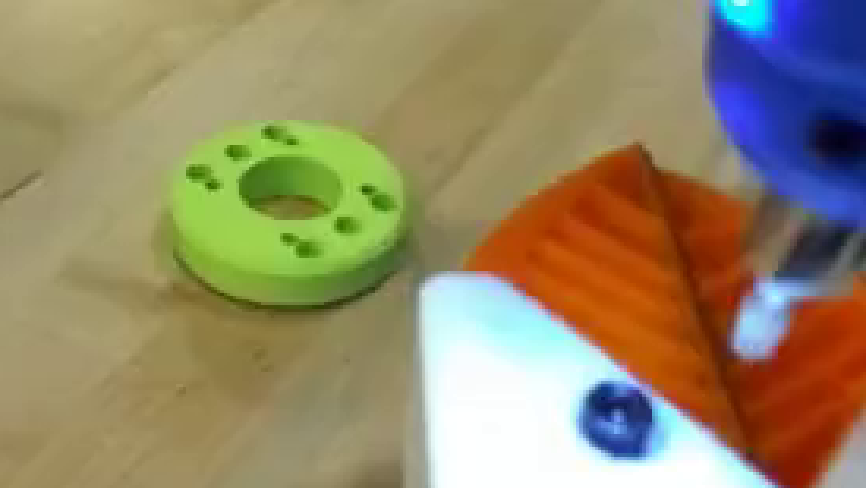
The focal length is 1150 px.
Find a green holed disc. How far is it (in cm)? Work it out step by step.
Position in the image: (288, 190)
Opposite edges: (171, 212), (404, 212)
Size in pixels = 404 - 171 = 233 px
Physical size ≈ 8.3 cm
Depth = focal length * physical size / size in pixels = 1150 * 8.3 / 233 = 41.0 cm
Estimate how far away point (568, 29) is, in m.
0.570
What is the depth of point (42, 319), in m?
0.388
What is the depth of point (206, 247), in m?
0.395
